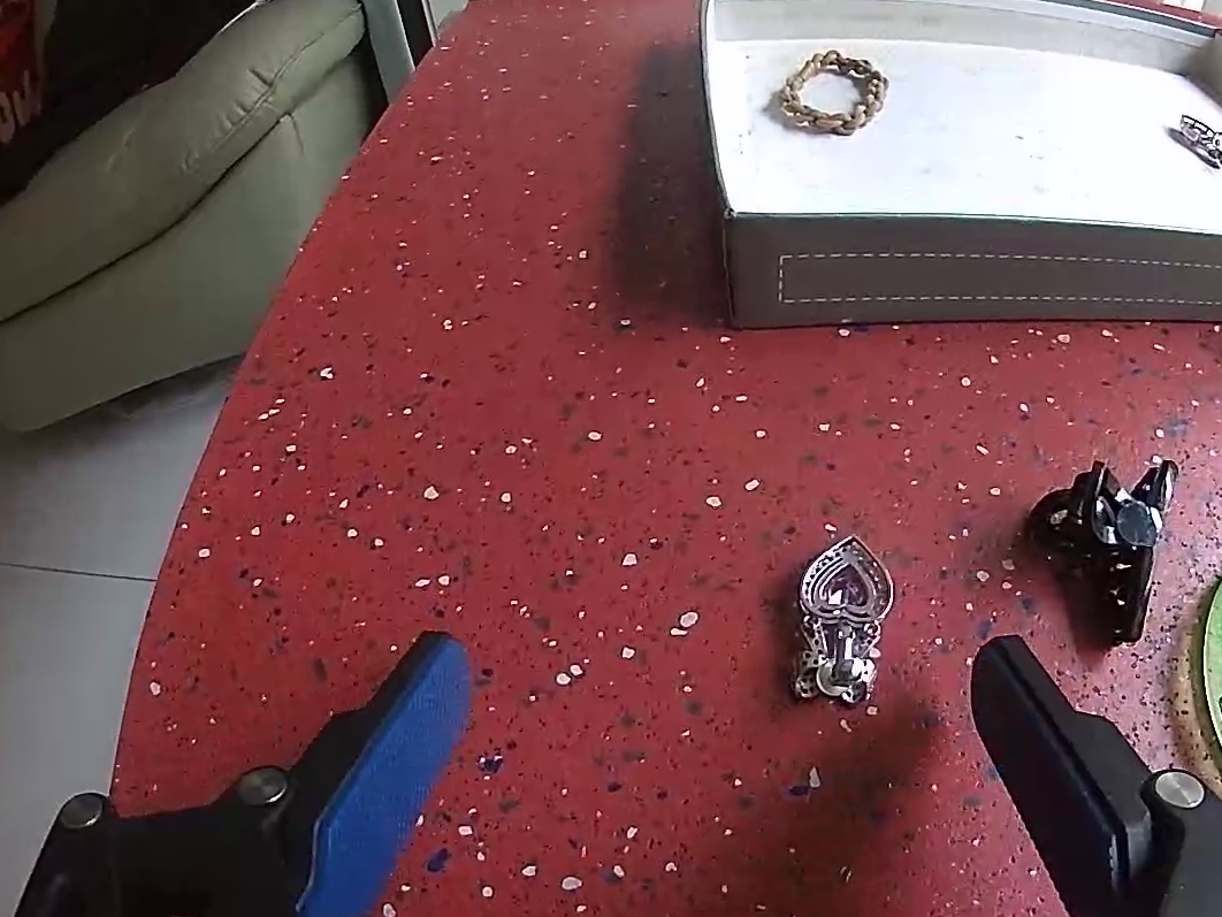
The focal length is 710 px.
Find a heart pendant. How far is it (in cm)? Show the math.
Pixel: (842, 614)
Edge pixels: (798, 613), (883, 625)
Size in the image = sqrt((883 - 798)**2 + (625 - 613)**2) = 86 px
Real size ~ 1.6 cm
Distance = focal length * real size / size in the image = 710 * 1.6 / 86 = 13.2 cm
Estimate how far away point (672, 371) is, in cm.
18.0
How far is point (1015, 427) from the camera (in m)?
0.163
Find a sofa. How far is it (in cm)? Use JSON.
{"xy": [135, 177], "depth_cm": 58.8}
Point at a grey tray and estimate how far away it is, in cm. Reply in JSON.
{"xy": [1089, 288], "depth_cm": 17.1}
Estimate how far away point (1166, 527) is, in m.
0.144
